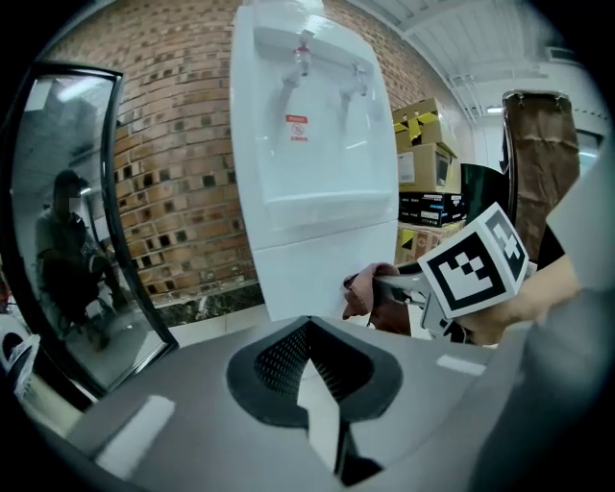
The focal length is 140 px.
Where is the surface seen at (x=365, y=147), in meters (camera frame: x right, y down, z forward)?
(0.113, -0.183, 0.233)

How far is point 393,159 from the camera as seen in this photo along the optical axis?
0.769ft

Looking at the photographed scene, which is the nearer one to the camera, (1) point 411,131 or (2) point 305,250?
(2) point 305,250

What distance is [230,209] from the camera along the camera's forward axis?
0.504m

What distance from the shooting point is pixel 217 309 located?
1.817 ft

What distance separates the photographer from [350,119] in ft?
0.682

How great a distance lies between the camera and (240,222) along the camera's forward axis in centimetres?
53.3

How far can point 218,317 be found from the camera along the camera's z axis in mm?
554

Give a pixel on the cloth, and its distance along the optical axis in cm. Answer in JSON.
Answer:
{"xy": [369, 293], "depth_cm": 19.1}

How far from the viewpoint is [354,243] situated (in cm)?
23.4

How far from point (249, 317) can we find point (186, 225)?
445 millimetres

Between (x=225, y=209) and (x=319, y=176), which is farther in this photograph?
(x=225, y=209)

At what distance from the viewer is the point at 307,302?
0.739 feet

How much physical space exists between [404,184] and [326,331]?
0.814 meters

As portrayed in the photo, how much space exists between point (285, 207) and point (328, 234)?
3.01 inches

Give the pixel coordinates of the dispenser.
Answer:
(308,192)

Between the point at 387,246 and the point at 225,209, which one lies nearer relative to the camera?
the point at 387,246

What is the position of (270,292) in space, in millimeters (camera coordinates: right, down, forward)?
(-49, 67, 195)

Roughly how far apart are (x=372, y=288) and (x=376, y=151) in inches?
10.01
